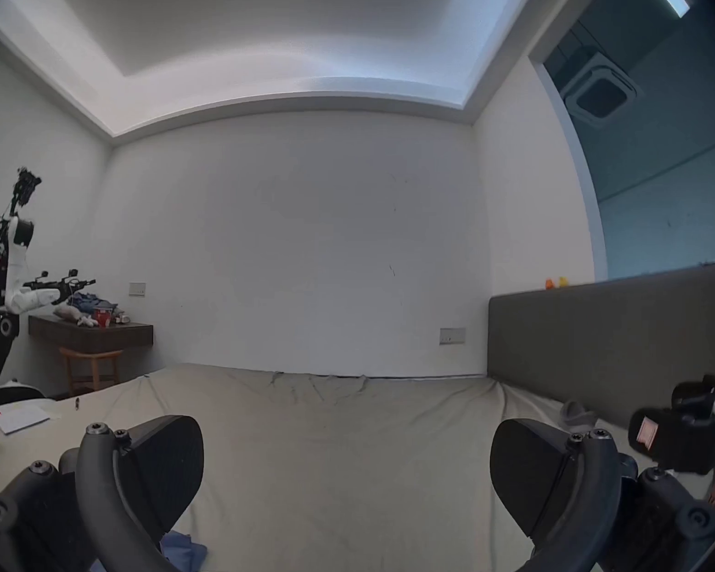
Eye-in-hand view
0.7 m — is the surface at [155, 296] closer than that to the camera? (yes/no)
No
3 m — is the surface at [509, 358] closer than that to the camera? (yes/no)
Yes
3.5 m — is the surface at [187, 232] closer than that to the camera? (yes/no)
Yes
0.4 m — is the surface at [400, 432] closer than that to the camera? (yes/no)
No
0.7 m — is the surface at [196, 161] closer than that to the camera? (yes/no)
No
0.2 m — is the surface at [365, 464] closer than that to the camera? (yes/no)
No
